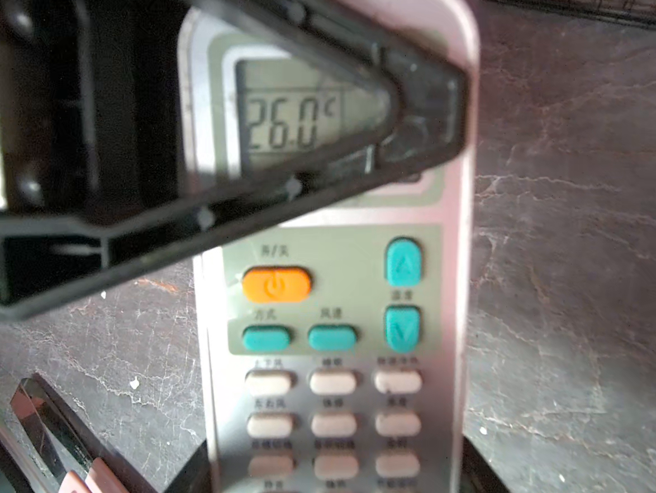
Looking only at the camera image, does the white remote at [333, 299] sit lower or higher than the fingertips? In the camera image, the white remote at [333, 299] appears higher than the fingertips.
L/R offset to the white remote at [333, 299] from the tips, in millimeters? Measured sideways from the fingers, the position of the white remote at [333, 299] is 2 mm to the right.
